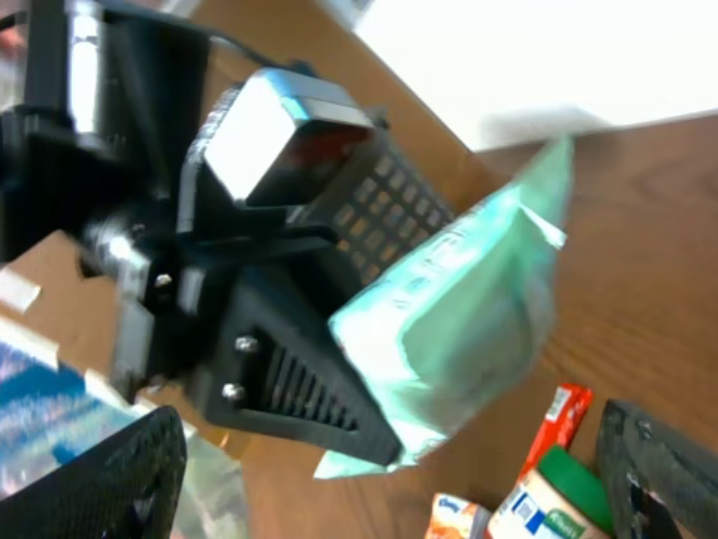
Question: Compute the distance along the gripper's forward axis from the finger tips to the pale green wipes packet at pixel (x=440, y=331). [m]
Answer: 0.032 m

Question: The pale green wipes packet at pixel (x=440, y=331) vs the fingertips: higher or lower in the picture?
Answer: higher

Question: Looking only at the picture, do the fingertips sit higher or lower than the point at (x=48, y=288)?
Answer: lower

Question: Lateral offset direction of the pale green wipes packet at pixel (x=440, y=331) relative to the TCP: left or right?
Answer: right

